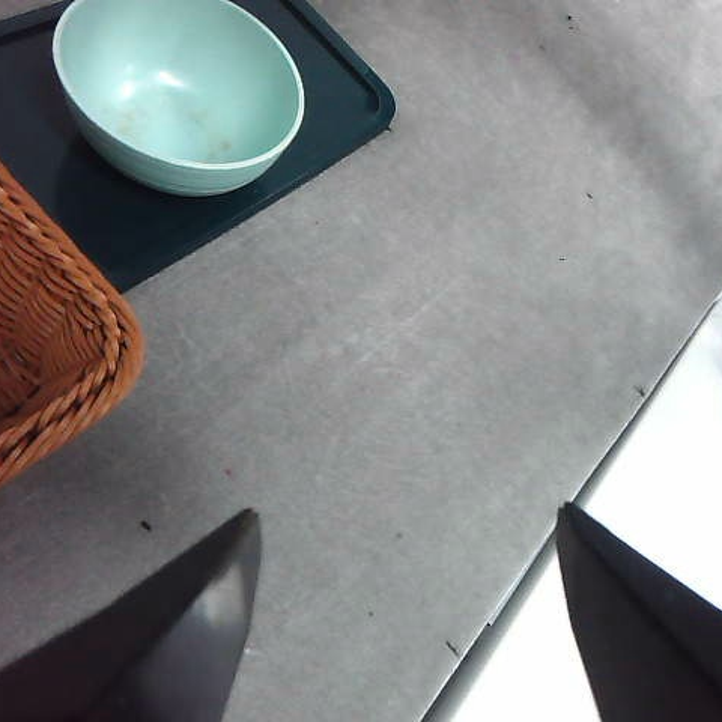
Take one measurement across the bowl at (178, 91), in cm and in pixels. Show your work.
Actual size ~ 11.7 cm
Edge pixels: (65, 98), (304, 98)
Size in the image = 304 - 65 = 239 px
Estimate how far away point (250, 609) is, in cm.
11.4
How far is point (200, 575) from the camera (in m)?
0.095
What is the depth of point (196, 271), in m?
0.369
